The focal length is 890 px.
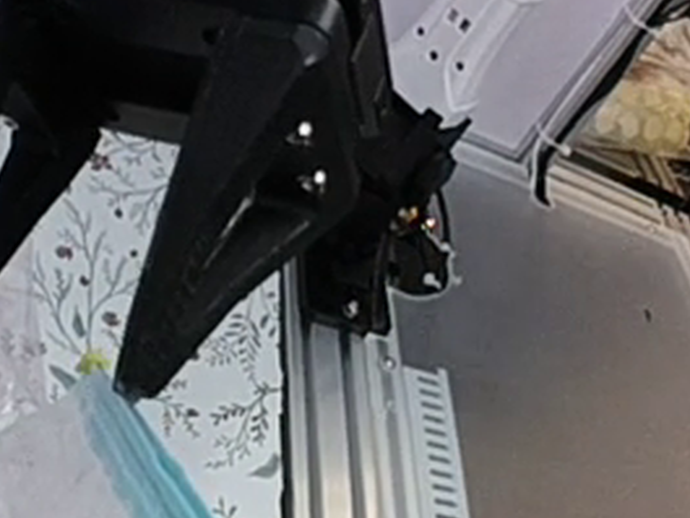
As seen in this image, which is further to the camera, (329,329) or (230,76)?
(329,329)

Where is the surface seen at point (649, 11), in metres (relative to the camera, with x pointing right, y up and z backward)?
(0.295, 0.230, -0.795)

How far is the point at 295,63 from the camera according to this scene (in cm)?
17.1

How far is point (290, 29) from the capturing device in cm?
17.3

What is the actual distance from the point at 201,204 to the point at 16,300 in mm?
376

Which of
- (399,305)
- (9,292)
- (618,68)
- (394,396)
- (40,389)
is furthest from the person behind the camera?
(618,68)

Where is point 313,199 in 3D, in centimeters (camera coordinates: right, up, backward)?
(-0.7, 1.4, -20.9)

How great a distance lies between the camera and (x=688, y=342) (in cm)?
85.7

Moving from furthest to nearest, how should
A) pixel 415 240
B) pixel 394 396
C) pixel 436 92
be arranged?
1. pixel 415 240
2. pixel 394 396
3. pixel 436 92

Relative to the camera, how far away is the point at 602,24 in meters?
0.829

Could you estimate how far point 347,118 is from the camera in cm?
19.7

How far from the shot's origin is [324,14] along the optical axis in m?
0.175

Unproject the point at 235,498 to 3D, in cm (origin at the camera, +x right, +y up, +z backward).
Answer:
(-6.0, -13.7, -49.4)

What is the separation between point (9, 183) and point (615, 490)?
56.6 cm

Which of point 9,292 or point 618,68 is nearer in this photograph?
point 9,292

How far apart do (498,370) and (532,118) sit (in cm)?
32.6

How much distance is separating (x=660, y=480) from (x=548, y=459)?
0.402 ft

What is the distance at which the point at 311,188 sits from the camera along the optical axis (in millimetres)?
207

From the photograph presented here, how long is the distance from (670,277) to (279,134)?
2.742 ft

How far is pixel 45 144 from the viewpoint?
22.7cm

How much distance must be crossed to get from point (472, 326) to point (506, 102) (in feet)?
0.939

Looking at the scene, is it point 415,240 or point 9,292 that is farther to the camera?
point 415,240

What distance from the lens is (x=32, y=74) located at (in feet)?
0.678
